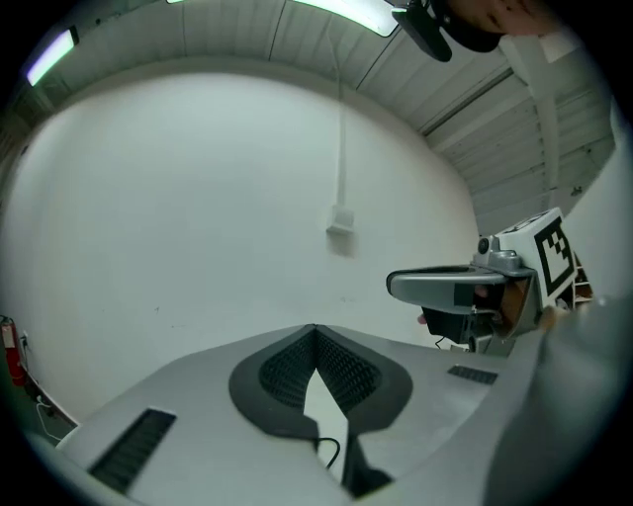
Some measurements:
### How much distance lies between the spot at pixel (373, 165) and the spot at pixel (329, 136), point to point in inches? Roughly is fine. Spell it out.
ten inches

### How much distance lies between the spot at pixel (329, 230) and the spot at pixel (321, 346), point to point in inches? Roughly is fine. Spell it out.
sixteen inches

### How much distance lies between the spot at pixel (253, 152) and the spot at pixel (279, 217), point to point in inches? Roughly is fine. Spell it out.
ten inches

### What's the range from the camera to the spot at pixel (253, 152) in inches? Roughly is fine. Spell it out.
seventeen inches

### Say which is more distant from the camera: the spot at pixel (321, 346) or the spot at pixel (373, 165).
the spot at pixel (373, 165)

### Which lies at the greater depth: the spot at pixel (329, 136) or the spot at pixel (279, 217)?
the spot at pixel (329, 136)

### Camera-to-spot at pixel (285, 117) range in inches? Roughly is fine. Spell it out.
twenty inches

### From this vantage point, how far off is the spot at pixel (329, 230) in inches? Roughly is fine. Spell it out.
nineteen inches

